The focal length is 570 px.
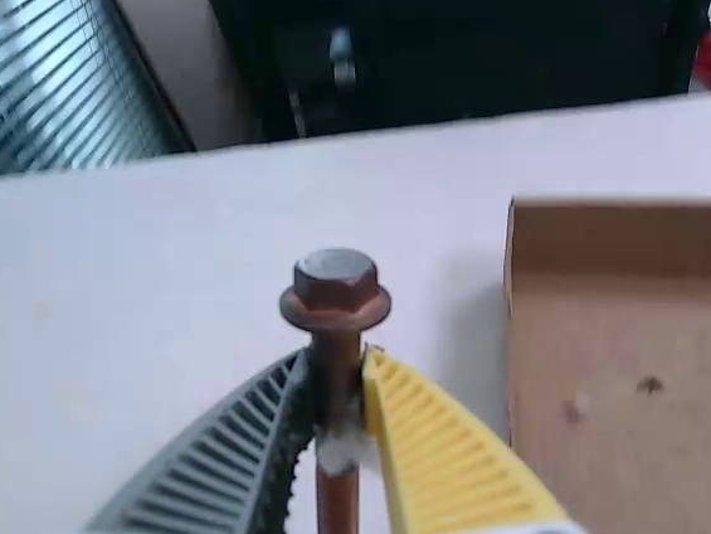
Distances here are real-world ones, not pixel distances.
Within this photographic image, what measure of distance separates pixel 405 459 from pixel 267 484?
0.022m

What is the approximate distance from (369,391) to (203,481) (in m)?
0.038

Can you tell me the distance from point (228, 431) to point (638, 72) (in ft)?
2.418

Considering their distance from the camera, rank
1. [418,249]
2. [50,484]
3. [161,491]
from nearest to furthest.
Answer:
[161,491]
[50,484]
[418,249]

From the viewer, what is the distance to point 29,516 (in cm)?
21.8

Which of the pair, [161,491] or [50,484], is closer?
[161,491]

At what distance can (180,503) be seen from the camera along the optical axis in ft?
0.276

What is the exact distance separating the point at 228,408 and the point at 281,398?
10mm

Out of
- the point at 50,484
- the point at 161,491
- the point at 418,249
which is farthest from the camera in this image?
the point at 418,249

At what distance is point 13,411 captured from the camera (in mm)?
256

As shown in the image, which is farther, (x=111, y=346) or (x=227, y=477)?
(x=111, y=346)

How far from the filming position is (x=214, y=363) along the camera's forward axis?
10.32 inches

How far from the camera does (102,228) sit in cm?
34.6

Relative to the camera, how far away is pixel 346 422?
120 mm

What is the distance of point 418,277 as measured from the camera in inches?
11.85

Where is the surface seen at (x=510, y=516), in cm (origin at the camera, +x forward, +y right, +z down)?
(8.3, 2.2, 3.6)

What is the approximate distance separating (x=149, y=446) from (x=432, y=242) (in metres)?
0.177

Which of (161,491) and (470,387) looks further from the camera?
(470,387)

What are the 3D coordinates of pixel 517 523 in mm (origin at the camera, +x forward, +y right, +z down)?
(82, 23, 36)

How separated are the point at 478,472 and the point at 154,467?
50 millimetres

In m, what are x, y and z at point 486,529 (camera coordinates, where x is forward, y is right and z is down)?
(0.080, 0.018, 0.036)

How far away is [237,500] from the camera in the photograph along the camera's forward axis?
8.6 centimetres

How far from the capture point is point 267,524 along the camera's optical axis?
0.089 metres
